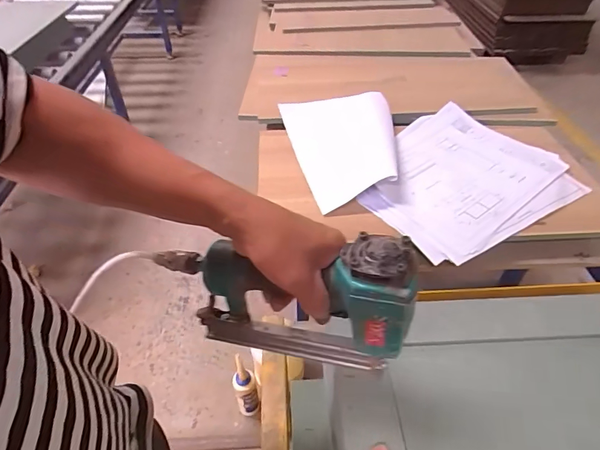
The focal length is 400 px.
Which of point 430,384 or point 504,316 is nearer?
point 430,384

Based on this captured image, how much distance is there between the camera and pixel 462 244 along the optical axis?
0.744 m

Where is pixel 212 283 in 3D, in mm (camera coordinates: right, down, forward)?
(-84, 57, 383)

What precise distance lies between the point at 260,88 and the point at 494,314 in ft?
3.186

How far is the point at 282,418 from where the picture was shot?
2.004ft

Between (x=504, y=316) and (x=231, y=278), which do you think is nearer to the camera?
(x=231, y=278)

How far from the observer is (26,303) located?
0.219 metres

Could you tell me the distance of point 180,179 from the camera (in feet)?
1.045

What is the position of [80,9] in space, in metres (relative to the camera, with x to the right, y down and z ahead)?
(-1.167, -1.148, 2.120)

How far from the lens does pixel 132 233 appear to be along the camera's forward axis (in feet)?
5.080

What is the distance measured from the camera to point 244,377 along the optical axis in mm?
1068

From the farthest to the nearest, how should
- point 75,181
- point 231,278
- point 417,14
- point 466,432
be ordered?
point 417,14 → point 466,432 → point 231,278 → point 75,181

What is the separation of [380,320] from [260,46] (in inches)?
59.23

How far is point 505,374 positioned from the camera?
48.0 cm

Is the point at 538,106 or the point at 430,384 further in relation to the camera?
the point at 538,106

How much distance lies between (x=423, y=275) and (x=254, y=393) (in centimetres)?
60.3

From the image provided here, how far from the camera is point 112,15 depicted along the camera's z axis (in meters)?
2.068

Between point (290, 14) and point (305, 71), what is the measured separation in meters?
0.717

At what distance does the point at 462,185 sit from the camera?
0.872 meters

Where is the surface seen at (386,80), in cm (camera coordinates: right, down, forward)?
(26.3, -44.0, 121.5)

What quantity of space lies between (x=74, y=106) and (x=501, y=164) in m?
0.900

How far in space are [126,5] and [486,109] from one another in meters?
2.139

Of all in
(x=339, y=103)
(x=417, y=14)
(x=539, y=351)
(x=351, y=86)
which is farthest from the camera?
(x=417, y=14)
